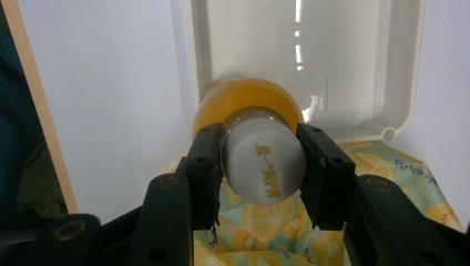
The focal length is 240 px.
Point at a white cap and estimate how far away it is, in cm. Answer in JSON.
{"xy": [263, 151], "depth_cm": 8.6}
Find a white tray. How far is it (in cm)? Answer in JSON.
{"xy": [334, 48], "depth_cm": 24.3}
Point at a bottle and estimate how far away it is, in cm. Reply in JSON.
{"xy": [247, 103], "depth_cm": 12.2}
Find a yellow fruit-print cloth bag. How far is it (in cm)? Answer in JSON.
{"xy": [266, 235], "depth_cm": 18.7}
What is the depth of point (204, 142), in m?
0.09
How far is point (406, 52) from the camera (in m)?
0.23
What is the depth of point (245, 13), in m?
0.23
